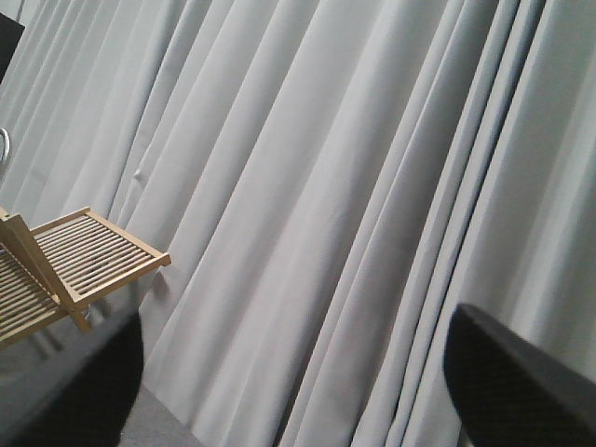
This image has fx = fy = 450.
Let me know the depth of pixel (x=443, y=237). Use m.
0.664 m, roughly.
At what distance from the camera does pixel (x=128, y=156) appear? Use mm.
It's roughly 1231 mm from the lens.
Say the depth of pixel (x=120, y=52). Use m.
1.401 m from the camera.
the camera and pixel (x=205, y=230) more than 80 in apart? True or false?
false
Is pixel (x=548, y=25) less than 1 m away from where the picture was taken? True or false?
true
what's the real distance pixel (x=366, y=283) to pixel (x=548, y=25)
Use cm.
I get 44.5 cm.
